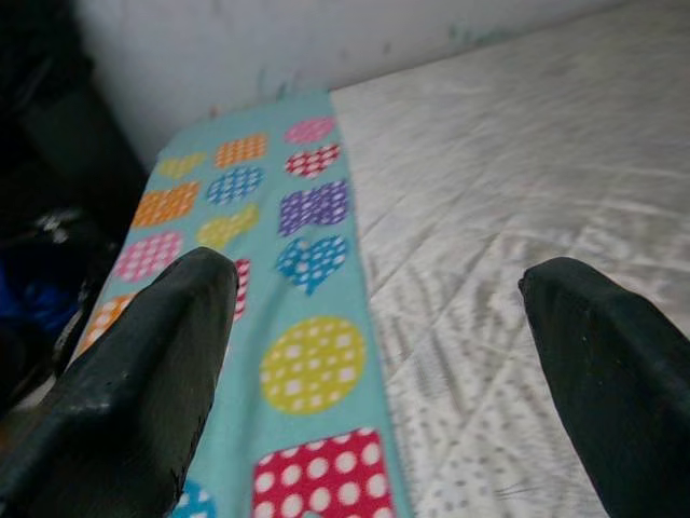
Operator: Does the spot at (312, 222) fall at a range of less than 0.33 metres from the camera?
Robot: no
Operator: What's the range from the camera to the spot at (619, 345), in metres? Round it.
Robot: 0.07 metres
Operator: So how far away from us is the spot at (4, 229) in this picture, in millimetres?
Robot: 1030 millimetres
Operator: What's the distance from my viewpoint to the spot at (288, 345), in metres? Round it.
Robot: 0.57 metres
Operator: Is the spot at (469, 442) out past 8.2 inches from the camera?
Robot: yes
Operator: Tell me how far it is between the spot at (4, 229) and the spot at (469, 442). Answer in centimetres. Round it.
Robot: 114 centimetres
